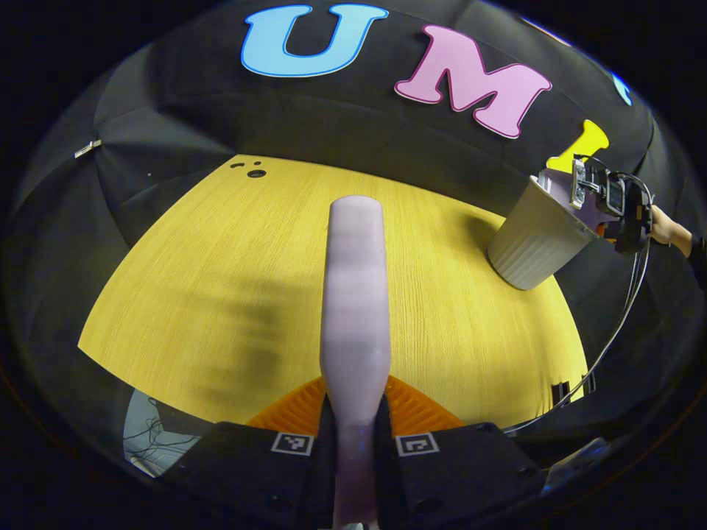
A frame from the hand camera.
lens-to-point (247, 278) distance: 367mm
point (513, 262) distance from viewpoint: 467mm
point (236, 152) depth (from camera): 640mm
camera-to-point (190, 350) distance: 259mm
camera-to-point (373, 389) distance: 96mm
